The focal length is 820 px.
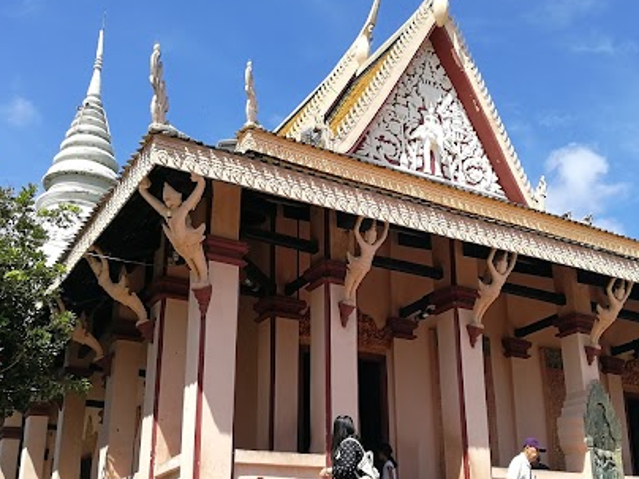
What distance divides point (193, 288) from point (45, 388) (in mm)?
2456

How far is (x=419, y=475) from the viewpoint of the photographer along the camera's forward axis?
403 inches

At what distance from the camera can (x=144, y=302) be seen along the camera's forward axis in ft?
31.6

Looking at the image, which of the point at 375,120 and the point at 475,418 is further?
the point at 375,120

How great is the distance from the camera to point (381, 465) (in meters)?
9.30

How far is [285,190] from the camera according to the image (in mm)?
7781

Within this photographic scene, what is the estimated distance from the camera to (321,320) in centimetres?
854

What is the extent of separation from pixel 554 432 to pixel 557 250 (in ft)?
12.5

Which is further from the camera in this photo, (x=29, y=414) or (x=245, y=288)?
(x=29, y=414)

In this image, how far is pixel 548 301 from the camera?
11.1 m

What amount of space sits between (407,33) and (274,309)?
5142mm

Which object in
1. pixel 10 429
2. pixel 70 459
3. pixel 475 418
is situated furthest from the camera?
pixel 10 429

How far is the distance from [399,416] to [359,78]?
19.0 ft

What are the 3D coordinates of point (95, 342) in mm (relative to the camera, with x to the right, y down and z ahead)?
(-3003, 1387, 11130)

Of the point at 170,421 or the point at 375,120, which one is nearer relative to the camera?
the point at 170,421

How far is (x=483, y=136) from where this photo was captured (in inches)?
508

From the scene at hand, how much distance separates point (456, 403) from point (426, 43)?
6.16m

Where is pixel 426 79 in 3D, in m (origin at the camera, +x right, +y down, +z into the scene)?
(1.64, -2.44, 12.63)

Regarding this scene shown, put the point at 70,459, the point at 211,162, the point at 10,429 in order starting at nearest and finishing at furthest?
the point at 211,162 < the point at 70,459 < the point at 10,429

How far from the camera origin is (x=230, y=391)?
7.49m

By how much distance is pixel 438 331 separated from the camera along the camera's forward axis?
9815 mm

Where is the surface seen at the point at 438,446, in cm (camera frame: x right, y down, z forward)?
(156, 270, 1049)

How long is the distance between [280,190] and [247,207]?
5.60ft
